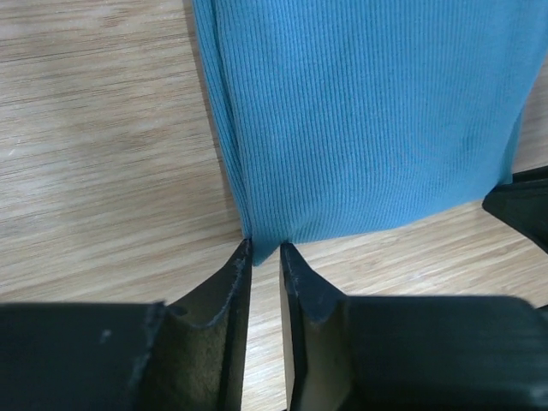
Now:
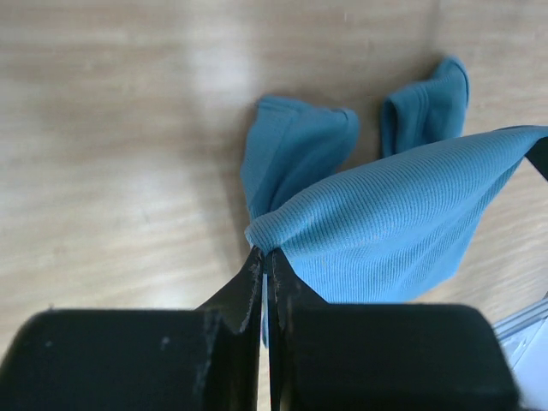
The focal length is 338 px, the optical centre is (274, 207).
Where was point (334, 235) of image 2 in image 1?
moved
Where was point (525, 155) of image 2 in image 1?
moved
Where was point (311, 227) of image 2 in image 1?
moved
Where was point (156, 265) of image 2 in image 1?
out of view
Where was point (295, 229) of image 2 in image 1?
moved
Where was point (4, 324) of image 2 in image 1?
out of view
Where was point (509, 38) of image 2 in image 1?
out of view
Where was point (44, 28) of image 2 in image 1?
out of view
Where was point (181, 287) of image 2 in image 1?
out of view
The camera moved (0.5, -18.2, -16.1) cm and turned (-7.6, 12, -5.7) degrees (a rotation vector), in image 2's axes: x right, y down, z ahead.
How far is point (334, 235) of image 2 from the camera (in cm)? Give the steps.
In image 1: it moved, so can't triangulate
Estimated depth ≈ 14.6 cm
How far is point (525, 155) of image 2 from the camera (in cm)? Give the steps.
In image 1: it moved, so can't triangulate
Estimated depth ≈ 17.0 cm
